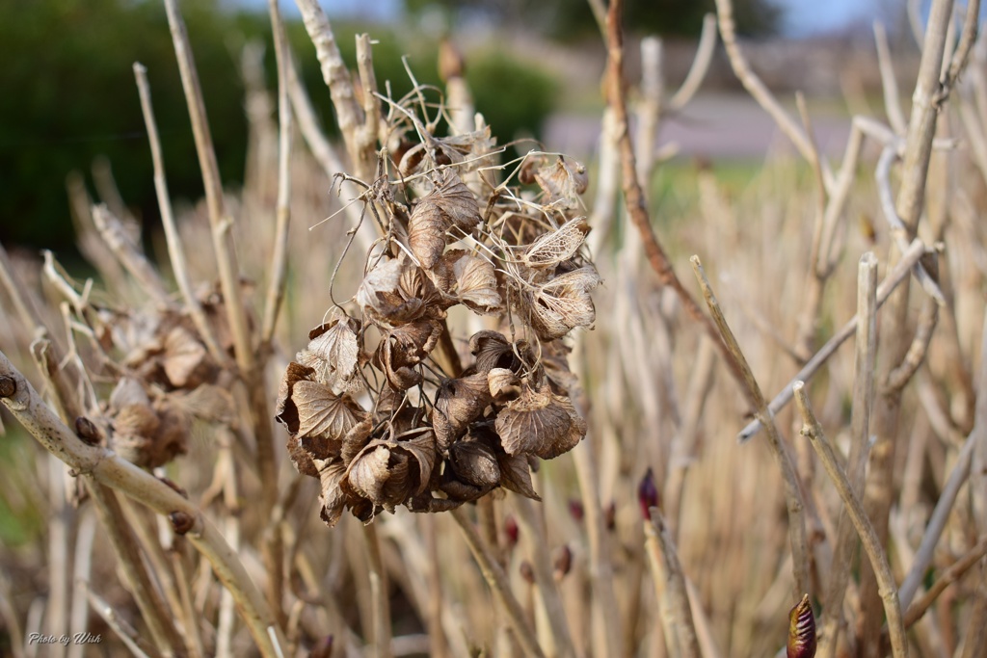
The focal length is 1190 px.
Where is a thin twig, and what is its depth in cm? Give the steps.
Pixel: (772, 439)
Opposite edges: (695, 255), (808, 590)
Size in the image = √((808 − 695)² + (590 − 255)²) = 354 px
Physical size ≈ 11.0 cm
Depth = focal length × physical size ÷ size in the image = 1190 × 11.0 ÷ 354 = 37.0 cm
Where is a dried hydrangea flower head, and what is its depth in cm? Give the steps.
Pixel: (407, 352)
Opposite edges: (368, 520), (531, 153)
Size in the image = √((531 − 368)² + (520 − 153)²) = 402 px
Physical size ≈ 11.0 cm
Depth = focal length × physical size ÷ size in the image = 1190 × 11.0 ÷ 402 = 32.6 cm
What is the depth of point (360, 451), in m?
0.319
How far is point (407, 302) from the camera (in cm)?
31.5
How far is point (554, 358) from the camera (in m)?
0.354
